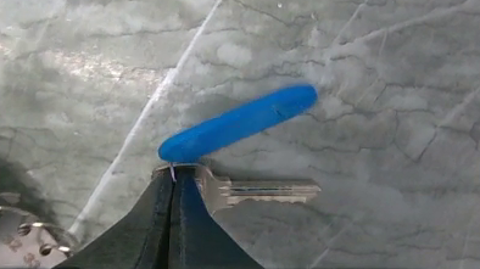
Prompt: how long the blue-tagged key at x=274, y=108 is?
Response: 0.053 m

Prompt: Quick one: depth of the blue-tagged key at x=274, y=108?
Response: 0.144 m

